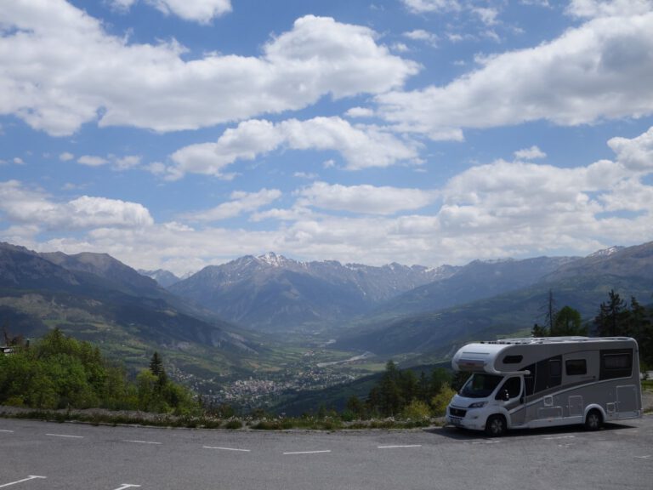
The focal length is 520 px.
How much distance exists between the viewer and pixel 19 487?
15.2m

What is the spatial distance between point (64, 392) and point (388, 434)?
4369 cm

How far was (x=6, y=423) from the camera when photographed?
27.5 m

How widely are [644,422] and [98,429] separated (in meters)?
29.3

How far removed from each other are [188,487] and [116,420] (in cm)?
1383

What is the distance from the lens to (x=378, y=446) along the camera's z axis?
874 inches

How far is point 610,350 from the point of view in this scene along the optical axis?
2705cm

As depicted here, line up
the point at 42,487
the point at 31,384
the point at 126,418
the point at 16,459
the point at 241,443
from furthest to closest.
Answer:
the point at 31,384, the point at 126,418, the point at 241,443, the point at 16,459, the point at 42,487

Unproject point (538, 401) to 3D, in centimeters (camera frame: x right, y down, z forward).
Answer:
(1022, 752, 2511)

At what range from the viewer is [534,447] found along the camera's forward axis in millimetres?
21922

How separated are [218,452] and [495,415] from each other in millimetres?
12821

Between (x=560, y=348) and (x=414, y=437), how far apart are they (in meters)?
8.67

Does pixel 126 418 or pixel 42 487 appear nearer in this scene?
pixel 42 487

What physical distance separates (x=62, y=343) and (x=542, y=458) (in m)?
72.7

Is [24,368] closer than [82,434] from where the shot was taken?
No

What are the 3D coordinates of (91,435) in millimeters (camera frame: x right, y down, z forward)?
(-10843, 8804, 24031)

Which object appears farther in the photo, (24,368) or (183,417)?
(24,368)

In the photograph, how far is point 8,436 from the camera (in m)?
23.5

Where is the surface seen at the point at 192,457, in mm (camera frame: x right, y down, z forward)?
(-5036, 7978, 19594)

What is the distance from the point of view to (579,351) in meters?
26.4

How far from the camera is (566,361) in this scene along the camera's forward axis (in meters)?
26.0

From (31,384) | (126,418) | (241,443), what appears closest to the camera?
(241,443)

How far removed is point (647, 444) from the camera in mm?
22906
